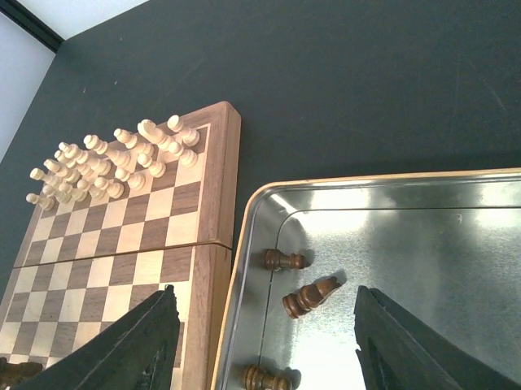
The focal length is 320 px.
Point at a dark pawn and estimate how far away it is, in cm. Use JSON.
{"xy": [312, 296], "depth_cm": 20.2}
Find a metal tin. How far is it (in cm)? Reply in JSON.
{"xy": [431, 239], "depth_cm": 19.8}
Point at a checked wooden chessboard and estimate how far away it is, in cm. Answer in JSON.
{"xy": [94, 256], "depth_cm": 31.0}
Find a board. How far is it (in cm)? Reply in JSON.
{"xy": [183, 207], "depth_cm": 27.9}
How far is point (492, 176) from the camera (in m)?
0.154
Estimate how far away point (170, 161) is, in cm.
31.3
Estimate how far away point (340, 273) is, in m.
0.216
